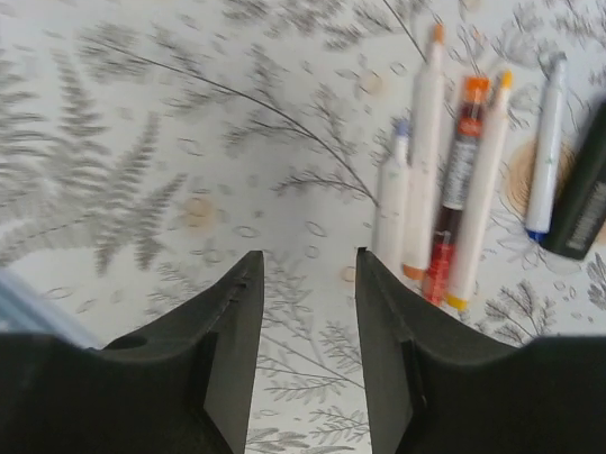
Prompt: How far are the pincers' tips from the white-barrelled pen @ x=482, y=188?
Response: 3.9 inches

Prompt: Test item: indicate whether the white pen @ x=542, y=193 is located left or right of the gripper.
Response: right

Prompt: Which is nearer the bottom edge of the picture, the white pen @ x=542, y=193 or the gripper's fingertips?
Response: the gripper's fingertips

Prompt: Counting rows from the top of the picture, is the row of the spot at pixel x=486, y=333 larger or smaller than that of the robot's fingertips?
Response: larger

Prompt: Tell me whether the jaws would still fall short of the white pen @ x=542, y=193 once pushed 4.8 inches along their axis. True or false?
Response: false

